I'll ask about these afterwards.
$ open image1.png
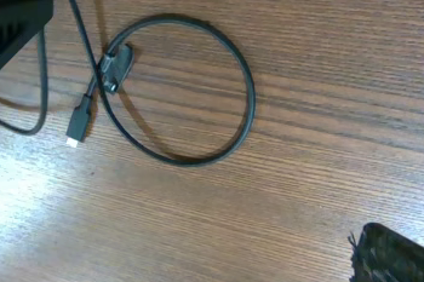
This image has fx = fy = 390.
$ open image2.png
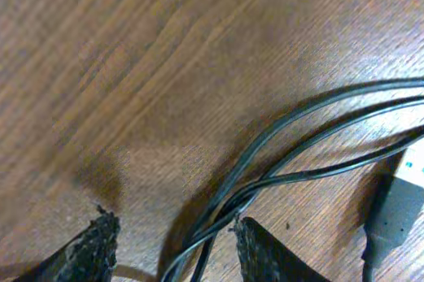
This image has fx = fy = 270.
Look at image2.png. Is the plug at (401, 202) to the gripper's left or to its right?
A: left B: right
B
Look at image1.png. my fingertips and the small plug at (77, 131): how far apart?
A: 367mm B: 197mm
B
